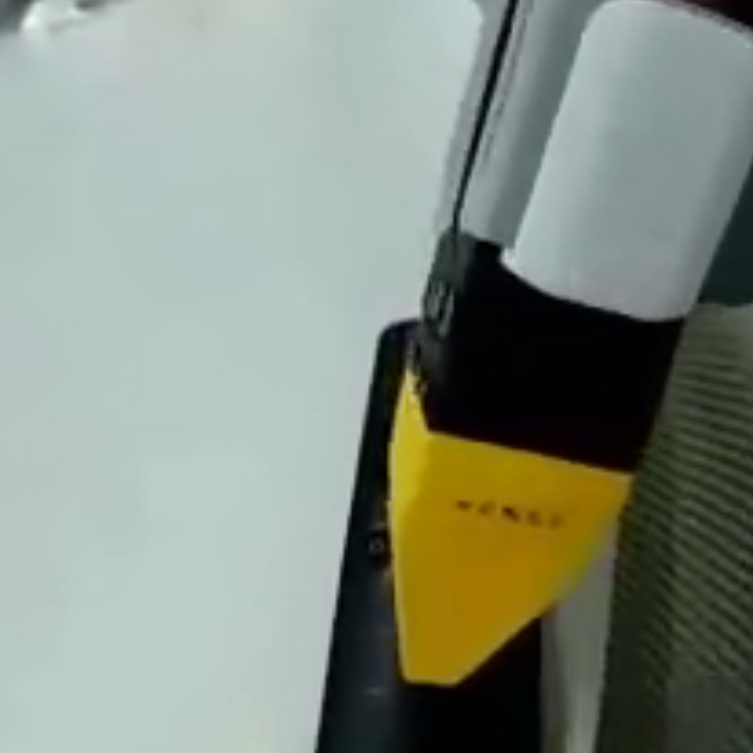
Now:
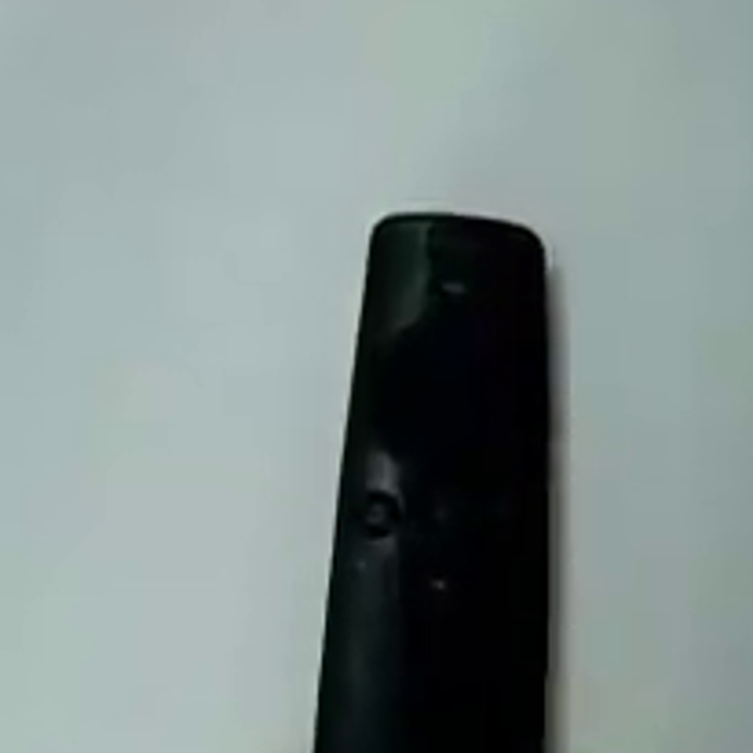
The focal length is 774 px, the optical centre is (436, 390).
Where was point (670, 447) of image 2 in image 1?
[167, 424]
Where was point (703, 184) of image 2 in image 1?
[277, 251]
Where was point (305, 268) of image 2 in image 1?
out of view
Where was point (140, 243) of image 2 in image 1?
out of view
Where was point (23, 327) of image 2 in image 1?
out of view
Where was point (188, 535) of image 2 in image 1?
out of view
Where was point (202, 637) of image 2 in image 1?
out of view
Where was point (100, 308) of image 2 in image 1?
out of view
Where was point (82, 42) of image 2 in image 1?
out of view
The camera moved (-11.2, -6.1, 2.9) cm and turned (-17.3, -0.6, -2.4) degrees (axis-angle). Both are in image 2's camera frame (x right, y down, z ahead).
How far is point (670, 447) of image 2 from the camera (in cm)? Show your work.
Same point in image 1: (167, 424)
Lens distortion: too large to triangulate
Depth by eye ≈ 15.1 cm
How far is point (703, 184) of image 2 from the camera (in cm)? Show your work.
Same point in image 1: (277, 251)
Lens distortion: too large to triangulate
Depth by eye ≈ 18.3 cm
